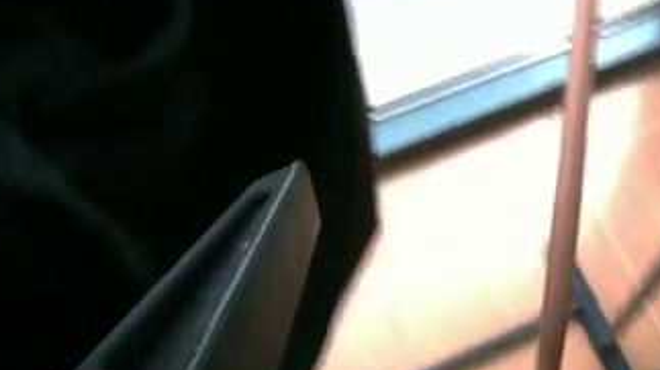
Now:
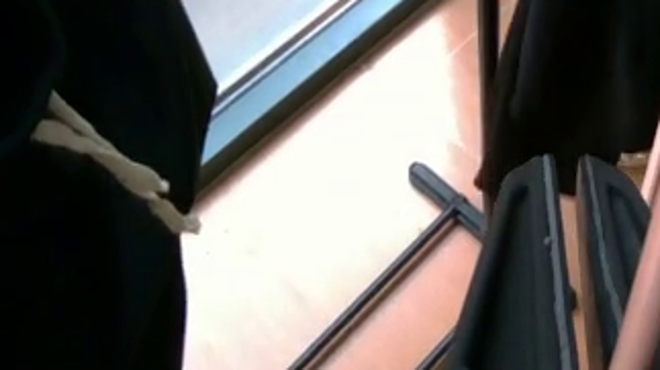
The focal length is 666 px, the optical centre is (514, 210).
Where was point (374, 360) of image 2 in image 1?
out of view
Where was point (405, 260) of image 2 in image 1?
[511, 335]
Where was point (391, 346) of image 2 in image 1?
out of view
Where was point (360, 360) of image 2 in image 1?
out of view
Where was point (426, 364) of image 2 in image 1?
out of view
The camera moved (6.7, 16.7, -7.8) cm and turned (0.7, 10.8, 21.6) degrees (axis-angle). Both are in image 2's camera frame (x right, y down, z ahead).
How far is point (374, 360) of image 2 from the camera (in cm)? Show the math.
In image 1: out of view, so can't triangulate
Depth ≈ 116.3 cm
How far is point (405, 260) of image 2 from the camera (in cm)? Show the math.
In image 1: (511, 335)
Lens distortion: small
With the camera's turn undone = (511, 335) rotated by (-0.7, -10.8, -21.6) degrees = (436, 361)
Parallax in y = 361 - 260 = 101 px
Pixels from centre = 361 - 210 = 151 px
Depth = (focal length · move down - pixels from centre · move ahead) / parallax = (666 · 16.7 - 151 · (-7.8)) / 101 = (11122.2 - (-1177.8)) / 101 = 12300 / 101 = 121.8 cm
